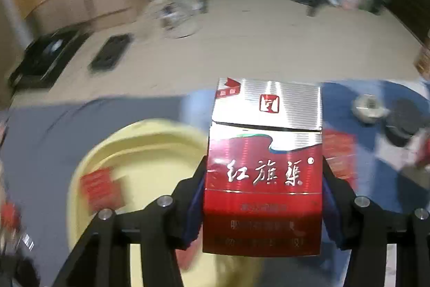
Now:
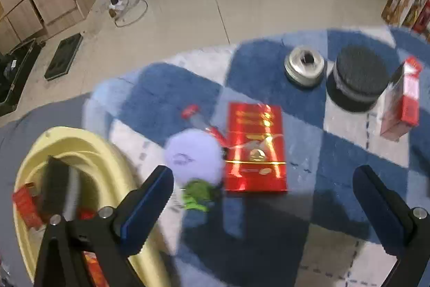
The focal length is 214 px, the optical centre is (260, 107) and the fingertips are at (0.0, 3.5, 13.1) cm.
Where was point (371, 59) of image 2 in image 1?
[413, 110]
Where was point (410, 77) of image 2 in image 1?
out of view
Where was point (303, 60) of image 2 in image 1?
[369, 105]
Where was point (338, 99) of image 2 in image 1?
[389, 136]
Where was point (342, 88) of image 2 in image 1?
[394, 129]
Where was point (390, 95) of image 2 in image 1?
[421, 136]
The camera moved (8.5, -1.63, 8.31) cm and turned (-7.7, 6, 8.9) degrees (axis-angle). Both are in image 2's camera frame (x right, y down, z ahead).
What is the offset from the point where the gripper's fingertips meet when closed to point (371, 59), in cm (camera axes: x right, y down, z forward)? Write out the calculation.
In image 1: (413, 110)
Lens distortion: too large to triangulate
Estimated depth ≈ 21.5 cm
Right of the camera ≈ 12.5 cm
Down from the camera ≈ -5.4 cm
From the fingertips = (right, down, depth) - fingertips = (12.5, -5.4, 21.5) - (0.0, 3.5, 13.1) = (12.5, -8.9, 8.4) cm
Between the fingers? no
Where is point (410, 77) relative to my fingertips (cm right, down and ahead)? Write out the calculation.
In image 1: out of view, so can't triangulate
Estimated depth ≈ 21.2 cm
Right of the camera ≈ 18.4 cm
Down from the camera ≈ -3.7 cm
From the fingertips = (right, down, depth) - fingertips = (18.4, -3.7, 21.2) - (0.0, 3.5, 13.1) = (18.4, -7.2, 8.1) cm
Between the fingers? no
